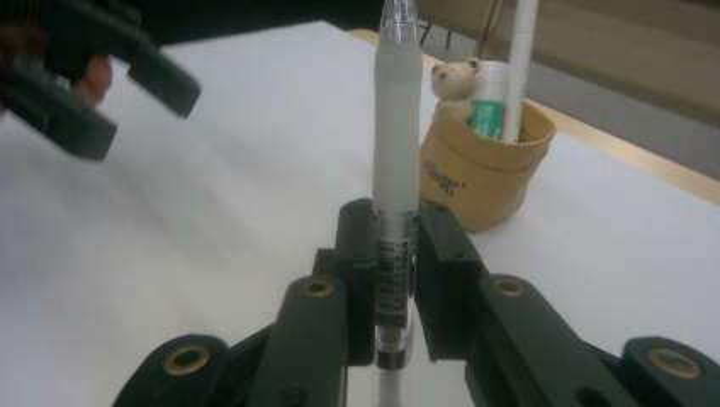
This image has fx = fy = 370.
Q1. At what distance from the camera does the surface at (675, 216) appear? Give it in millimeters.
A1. 306 millimeters.

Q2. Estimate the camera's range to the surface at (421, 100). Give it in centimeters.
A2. It's about 42.3 centimeters away.

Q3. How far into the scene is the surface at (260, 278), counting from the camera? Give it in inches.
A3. Roughly 8.7 inches.

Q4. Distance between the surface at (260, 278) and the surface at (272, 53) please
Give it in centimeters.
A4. They're about 36.2 centimeters apart.

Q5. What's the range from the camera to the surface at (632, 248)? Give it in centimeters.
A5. Looks like 27.2 centimeters.

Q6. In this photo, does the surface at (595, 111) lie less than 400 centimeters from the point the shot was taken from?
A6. yes

